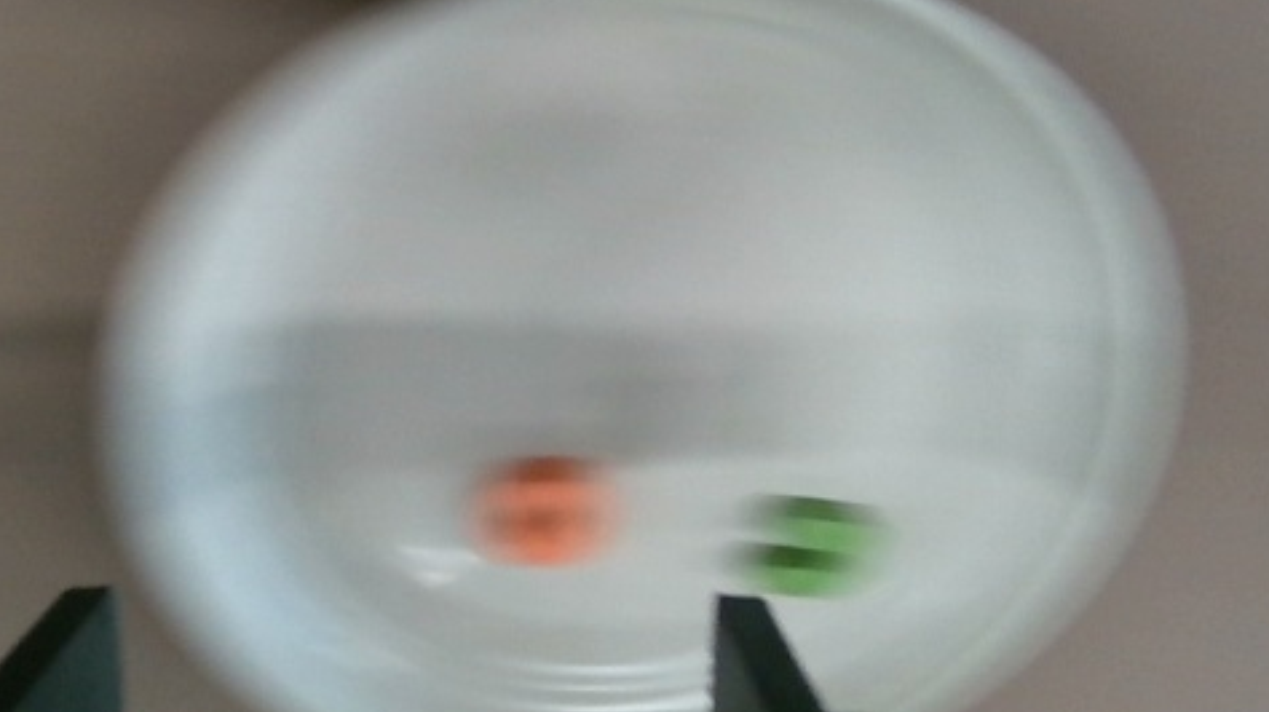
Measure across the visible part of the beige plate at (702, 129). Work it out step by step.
Actual size: about 23.5 cm
Edges: (126, 544), (1154, 201)
Apparent size = sqrt((1154 - 126)^2 + (544 - 201)^2) = 1084 px
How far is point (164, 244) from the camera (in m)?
0.208
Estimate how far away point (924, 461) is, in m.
0.229
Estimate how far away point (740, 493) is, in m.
0.232
